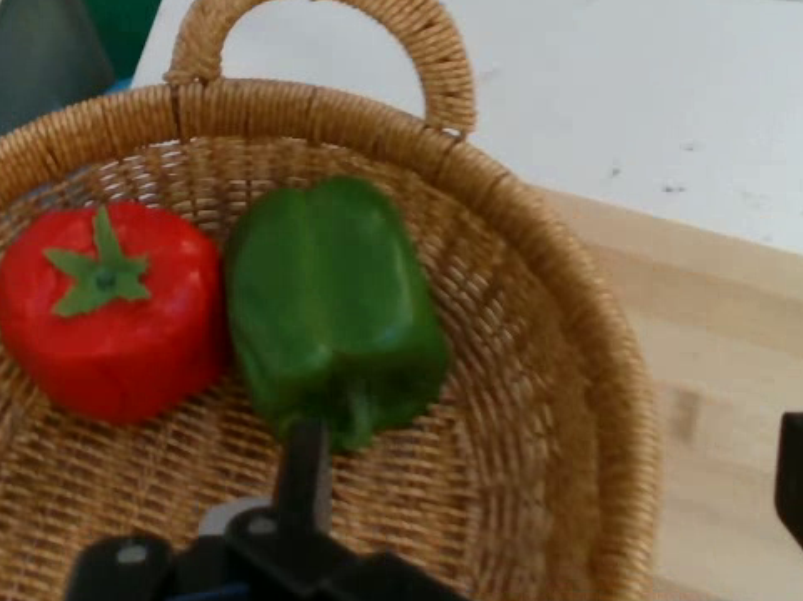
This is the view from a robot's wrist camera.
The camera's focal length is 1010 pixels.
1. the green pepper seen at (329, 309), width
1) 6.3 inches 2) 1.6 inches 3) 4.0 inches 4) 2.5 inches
4
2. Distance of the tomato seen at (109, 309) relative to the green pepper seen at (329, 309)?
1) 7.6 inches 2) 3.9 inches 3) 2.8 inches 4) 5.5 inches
3
